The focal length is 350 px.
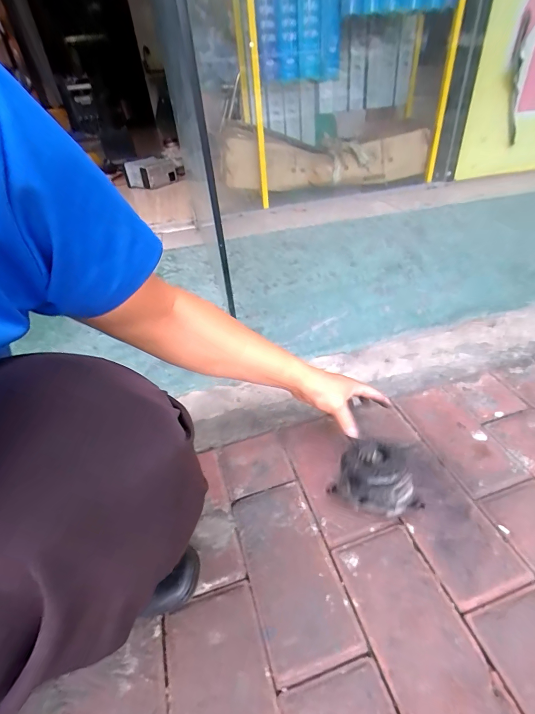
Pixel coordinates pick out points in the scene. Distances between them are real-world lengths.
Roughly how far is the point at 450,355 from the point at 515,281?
401 mm

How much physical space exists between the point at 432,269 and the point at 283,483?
0.77 metres

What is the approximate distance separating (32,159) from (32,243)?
0.142 ft

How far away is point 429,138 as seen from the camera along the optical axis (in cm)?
154.9

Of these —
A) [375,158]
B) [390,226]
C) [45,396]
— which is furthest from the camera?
[375,158]

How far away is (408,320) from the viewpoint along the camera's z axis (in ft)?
2.96

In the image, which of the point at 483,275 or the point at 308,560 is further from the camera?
the point at 483,275

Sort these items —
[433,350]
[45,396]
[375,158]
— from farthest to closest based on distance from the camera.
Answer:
[375,158]
[433,350]
[45,396]

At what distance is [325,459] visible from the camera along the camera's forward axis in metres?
0.61

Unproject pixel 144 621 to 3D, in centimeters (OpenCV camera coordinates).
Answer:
(-15.4, 33.1, 44.0)

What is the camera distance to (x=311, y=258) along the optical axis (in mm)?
1007

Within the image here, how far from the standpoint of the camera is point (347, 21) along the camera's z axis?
3.361 feet

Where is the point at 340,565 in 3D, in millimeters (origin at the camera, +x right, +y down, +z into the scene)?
(100, 283, 478)

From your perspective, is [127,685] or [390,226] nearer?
[127,685]

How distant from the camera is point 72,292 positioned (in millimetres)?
244

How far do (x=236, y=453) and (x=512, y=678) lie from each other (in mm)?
440

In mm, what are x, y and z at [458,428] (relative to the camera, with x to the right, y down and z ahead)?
(354, 132, 649)

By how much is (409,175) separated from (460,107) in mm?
655

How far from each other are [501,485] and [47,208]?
67.4 centimetres

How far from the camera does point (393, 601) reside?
0.44m

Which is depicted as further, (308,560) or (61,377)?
(308,560)

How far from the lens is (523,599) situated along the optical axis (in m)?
0.43

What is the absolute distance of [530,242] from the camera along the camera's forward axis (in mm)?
1074
